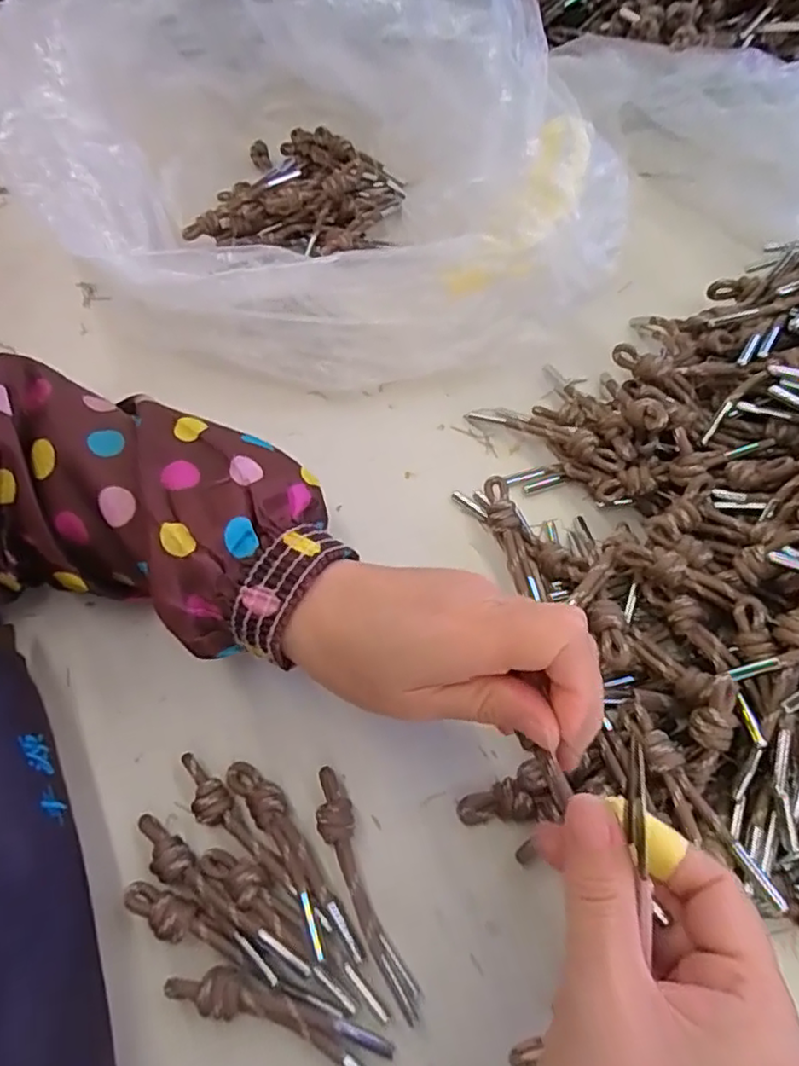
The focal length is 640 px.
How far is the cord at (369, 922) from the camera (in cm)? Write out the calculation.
Edge pixels: (321, 767), (415, 1026)
True size ≈ 11.1 cm
Apparent size = √((415 − 321)² + (1026 − 767)²) = 276 px
Distance from the camera = focal length × true size ÷ apparent size = 640 × 11.1 ÷ 276 = 25.7 cm
